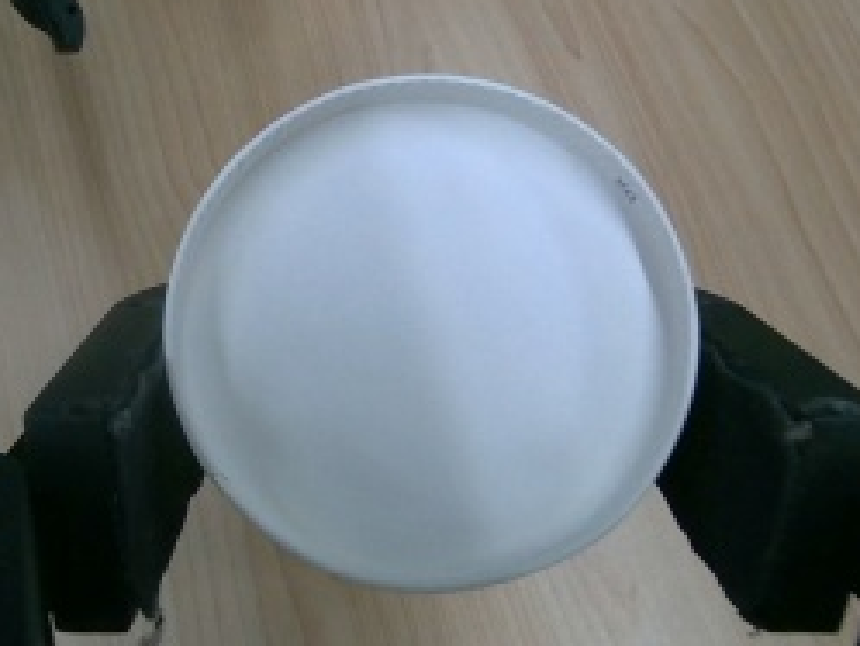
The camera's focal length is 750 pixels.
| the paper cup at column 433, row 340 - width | 2 inches |
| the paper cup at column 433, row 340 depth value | 3 inches |
